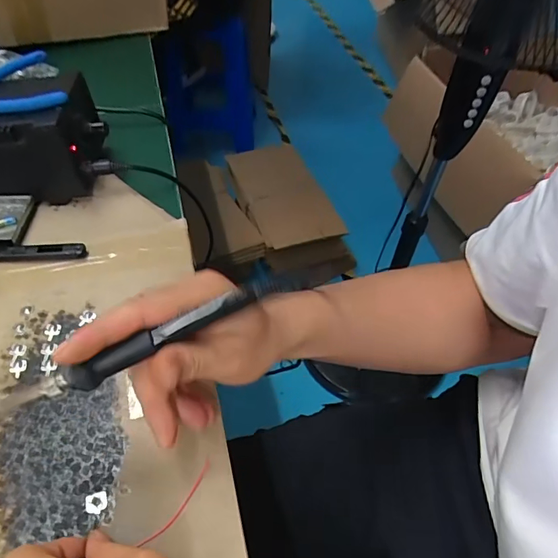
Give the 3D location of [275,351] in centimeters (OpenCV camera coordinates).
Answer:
(-0.4, 4.9, 28.9)

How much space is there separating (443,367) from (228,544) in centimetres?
24.8

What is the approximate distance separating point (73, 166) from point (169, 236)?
0.122 m

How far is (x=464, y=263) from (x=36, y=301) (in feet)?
1.256

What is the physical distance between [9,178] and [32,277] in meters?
0.120

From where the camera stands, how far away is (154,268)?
397 mm

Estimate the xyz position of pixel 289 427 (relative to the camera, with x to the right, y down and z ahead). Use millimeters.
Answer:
(11, 185, 530)

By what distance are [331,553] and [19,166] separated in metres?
0.486

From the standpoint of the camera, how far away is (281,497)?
442 millimetres

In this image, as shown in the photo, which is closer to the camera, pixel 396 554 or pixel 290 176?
pixel 396 554

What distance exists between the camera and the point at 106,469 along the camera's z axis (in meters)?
0.274

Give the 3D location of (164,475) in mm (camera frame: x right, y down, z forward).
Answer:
(-77, 131, 273)

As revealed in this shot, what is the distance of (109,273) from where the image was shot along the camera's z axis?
1.278 feet

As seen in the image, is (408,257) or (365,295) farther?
(408,257)

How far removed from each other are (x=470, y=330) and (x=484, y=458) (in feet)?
0.428

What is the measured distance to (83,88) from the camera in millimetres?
501

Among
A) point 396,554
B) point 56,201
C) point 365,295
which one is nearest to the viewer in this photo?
point 365,295

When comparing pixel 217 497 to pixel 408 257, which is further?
pixel 408 257

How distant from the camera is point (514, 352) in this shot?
16.25 inches

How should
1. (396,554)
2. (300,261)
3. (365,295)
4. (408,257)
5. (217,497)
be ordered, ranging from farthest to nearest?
(300,261), (408,257), (396,554), (365,295), (217,497)

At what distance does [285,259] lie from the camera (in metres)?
1.346

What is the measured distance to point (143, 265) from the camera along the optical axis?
1.313 feet

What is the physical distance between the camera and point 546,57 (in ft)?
1.875
